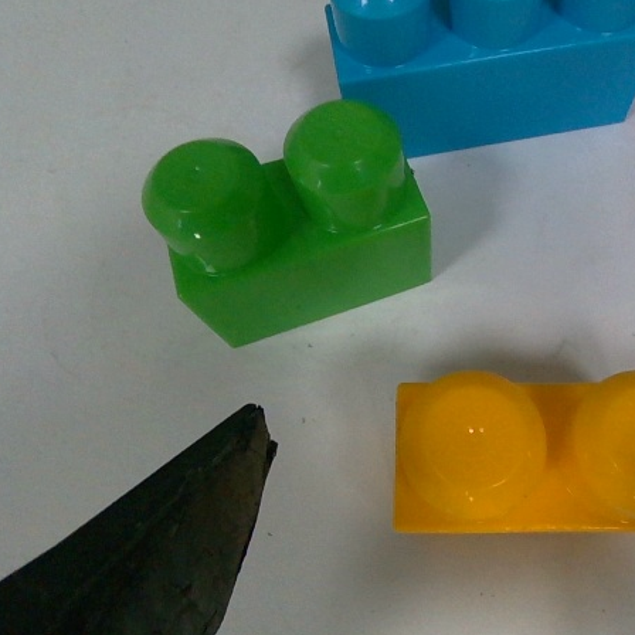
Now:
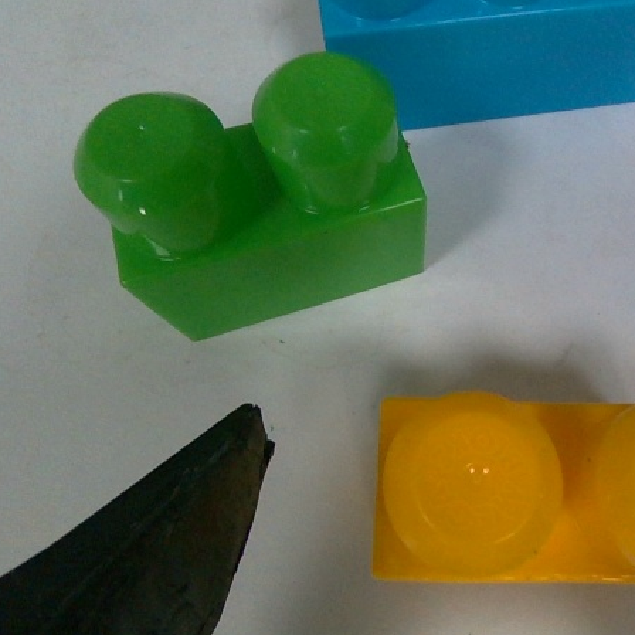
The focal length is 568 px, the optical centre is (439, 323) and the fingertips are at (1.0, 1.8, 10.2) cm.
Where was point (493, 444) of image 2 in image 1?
[488, 409]
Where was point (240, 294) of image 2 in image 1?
[274, 304]
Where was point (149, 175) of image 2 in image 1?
[202, 206]
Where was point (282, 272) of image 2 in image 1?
[310, 284]
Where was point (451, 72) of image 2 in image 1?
[450, 107]
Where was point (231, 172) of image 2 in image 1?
[267, 200]
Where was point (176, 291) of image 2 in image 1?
[221, 303]
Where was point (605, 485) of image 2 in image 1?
[582, 444]
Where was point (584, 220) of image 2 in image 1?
[573, 230]
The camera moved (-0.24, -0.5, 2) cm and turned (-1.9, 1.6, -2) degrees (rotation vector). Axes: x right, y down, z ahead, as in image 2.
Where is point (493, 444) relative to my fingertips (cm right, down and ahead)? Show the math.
In image 1: (488, 409)
Lens distortion: small
With the camera's turn undone = (488, 409) rotated by (1.9, -1.6, 2) degrees = (469, 391)
Shift in y = 391 - 444 = -53 px
Pixels from centre = 391 - 323 = 68 px
Depth = (focal length * move down - pixels from centre * move ahead) / shift = (568 * (-0.5) - 68 * 2) / (-53) = (-284 - 136) / (-53) = -420 / (-53) = 7.9 cm
Right of the camera = (x - centre x) * depth / focal length = (493 - 439) * 7.9 / 568 = 0.8 cm
Down from the camera = (y - centre y) * depth / focal length = (444 - 323) * 7.9 / 568 = 1.7 cm
Offset = (right, down, depth) - fingertips = (0.8, 1.7, 7.9) - (1.0, 1.8, 10.2) = (-0.2, -0.1, -2.3) cm
Would closing now pinch that exact spot? maybe
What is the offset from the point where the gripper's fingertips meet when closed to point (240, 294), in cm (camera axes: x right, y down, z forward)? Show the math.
In image 1: (274, 304)
Lens distortion: small
With the camera's turn undone = (274, 304) rotated by (1.9, -1.6, 2) degrees = (257, 279)
Shift in x = 257 - 240 = 17 px
Pixels from centre = 257 - 439 = -182 px
Depth = (focal length * move right - pixels from centre * move ahead) / shift = (568 * (-0.24) - (-182) * 2) / 17 = (-136.32 - (-364)) / 17 = 227.68 / 17 = 13.4 cm
Right of the camera = (x - centre x) * depth / focal length = (240 - 439) * 13.4 / 568 = -4.7 cm
Down from the camera = (y - centre y) * depth / focal length = (294 - 323) * 13.4 / 568 = -0.7 cm
Offset = (right, down, depth) - fingertips = (-4.7, -0.7, 13.4) - (1.0, 1.8, 10.2) = (-5.7, -2.5, 3.2) cm
Would closing now pinch that exact spot? no
